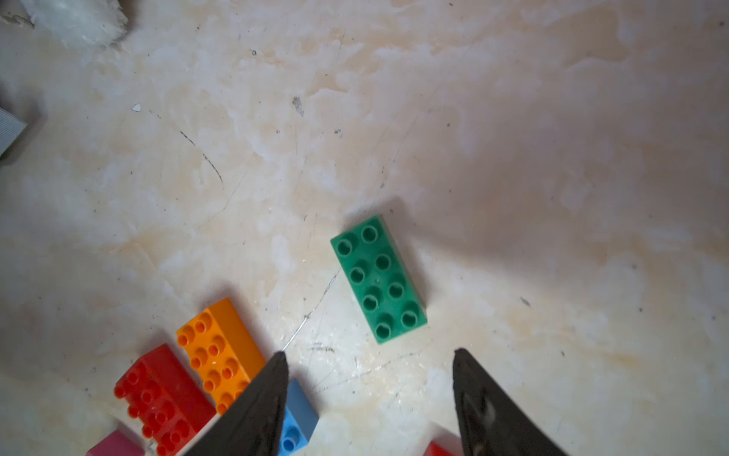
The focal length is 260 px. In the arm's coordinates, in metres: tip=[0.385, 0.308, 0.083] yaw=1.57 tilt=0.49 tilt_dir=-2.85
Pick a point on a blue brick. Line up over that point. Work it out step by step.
Blue brick: at (302, 418)
Spot straight below the gripper: (382, 319)
Error right in the picture ≈ -0.054 m
Error up in the picture ≈ -0.068 m
Picture right, in the arm's axes = (cos(yaw), sin(yaw)) = (cos(1.57), sin(1.57)) = (0.001, 1.000)
Picture up, in the arm's axes = (-sin(yaw), cos(yaw)) = (-1.000, 0.001)
Move = error right × picture right + error up × picture up = -0.054 × (0.001, 1.000) + (-0.068) × (-1.000, 0.001) = (0.068, -0.054) m
Target = tip + move = (0.385, 0.308) + (0.068, -0.054) = (0.453, 0.254) m
Distance to move = √(0.068² + (-0.054)²) = 0.087 m
Lined up to begin with (within 0.02 m)? 0.087 ≥ 0.02, so no
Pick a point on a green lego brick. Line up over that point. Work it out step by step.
Green lego brick: at (365, 250)
Spot straight below the gripper: (382, 319)
Error right in the picture ≈ -0.010 m
Error up in the picture ≈ 0.036 m
Picture right, in the arm's axes = (cos(yaw), sin(yaw)) = (cos(1.57), sin(1.57)) = (0.001, 1.000)
Picture up, in the arm's axes = (-sin(yaw), cos(yaw)) = (-1.000, 0.001)
Move = error right × picture right + error up × picture up = -0.010 × (0.001, 1.000) + 0.036 × (-1.000, 0.001) = (-0.036, -0.010) m
Target = tip + move = (0.385, 0.308) + (-0.036, -0.010) = (0.349, 0.298) m
Distance to move = √((-0.036)² + (-0.010)²) = 0.037 m
Lined up to begin with (within 0.02 m)? 0.037 ≥ 0.02, so no
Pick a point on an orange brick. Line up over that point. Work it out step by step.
Orange brick: at (216, 341)
Spot straight below the gripper: (382, 319)
Error right in the picture ≈ -0.108 m
Error up in the picture ≈ -0.020 m
Picture right, in the arm's axes = (cos(yaw), sin(yaw)) = (cos(1.57), sin(1.57)) = (0.001, 1.000)
Picture up, in the arm's axes = (-sin(yaw), cos(yaw)) = (-1.000, 0.001)
Move = error right × picture right + error up × picture up = -0.108 × (0.001, 1.000) + (-0.020) × (-1.000, 0.001) = (0.020, -0.108) m
Target = tip + move = (0.385, 0.308) + (0.020, -0.108) = (0.405, 0.200) m
Distance to move = √(0.020² + (-0.108)²) = 0.110 m
Lined up to begin with (within 0.02 m)? 0.110 ≥ 0.02, so no
